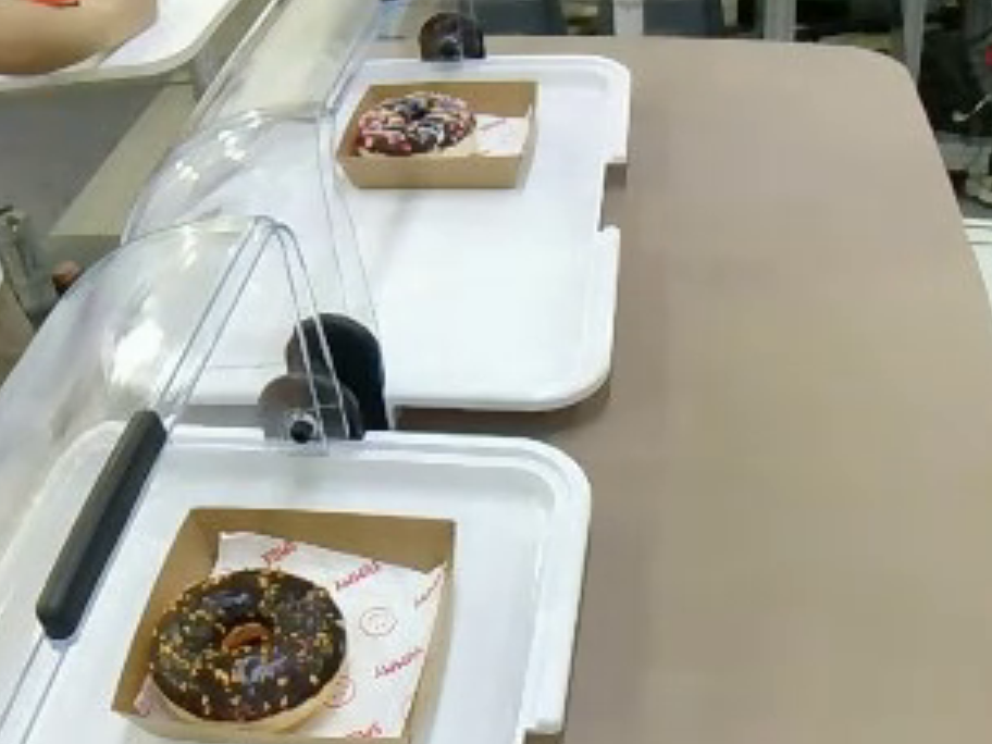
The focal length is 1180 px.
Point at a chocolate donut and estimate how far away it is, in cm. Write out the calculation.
Position in the image: (249, 654)
Endpoints: (155, 651), (344, 651)
Apparent size = 344 - 155 = 189 px
Physical size ~ 8.9 cm
Distance from the camera = focal length * physical size / apparent size = 1180 * 8.9 / 189 = 55.6 cm
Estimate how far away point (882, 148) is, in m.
0.861
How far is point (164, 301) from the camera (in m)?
0.513
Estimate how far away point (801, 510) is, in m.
0.607
